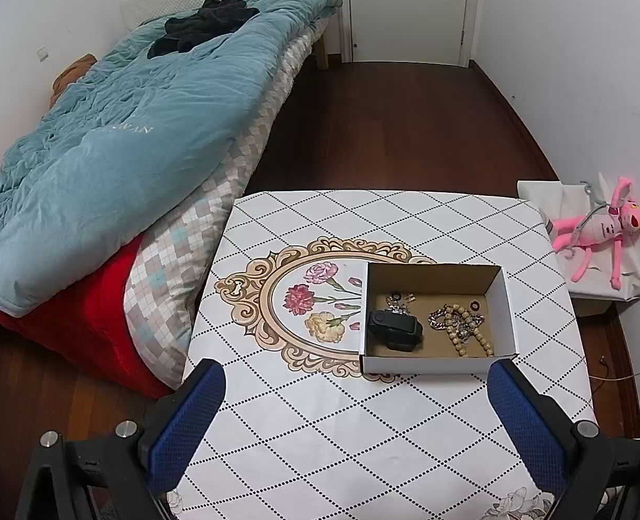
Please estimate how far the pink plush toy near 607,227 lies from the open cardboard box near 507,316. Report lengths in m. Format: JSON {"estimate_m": 0.674}
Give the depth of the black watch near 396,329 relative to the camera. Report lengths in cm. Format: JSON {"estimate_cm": 34.9}
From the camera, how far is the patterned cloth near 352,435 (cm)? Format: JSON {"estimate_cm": 33.1}
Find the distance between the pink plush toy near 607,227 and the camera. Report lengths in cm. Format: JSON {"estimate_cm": 62.3}
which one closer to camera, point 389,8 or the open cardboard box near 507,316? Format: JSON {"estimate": "open cardboard box near 507,316"}
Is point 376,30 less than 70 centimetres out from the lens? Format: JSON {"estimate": false}
